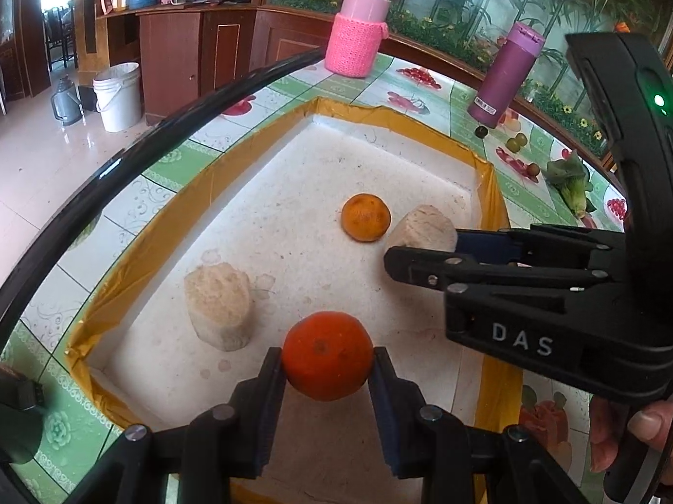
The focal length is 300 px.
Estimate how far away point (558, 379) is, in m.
0.061
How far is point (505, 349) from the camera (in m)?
0.075
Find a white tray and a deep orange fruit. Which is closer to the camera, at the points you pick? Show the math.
White tray: at (281, 245), depth ~ 18.4 cm
Deep orange fruit: at (326, 355), depth ~ 10.1 cm
Compare the depths: 10.1 < 18.4
Closer to the camera: deep orange fruit
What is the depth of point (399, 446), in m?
0.067
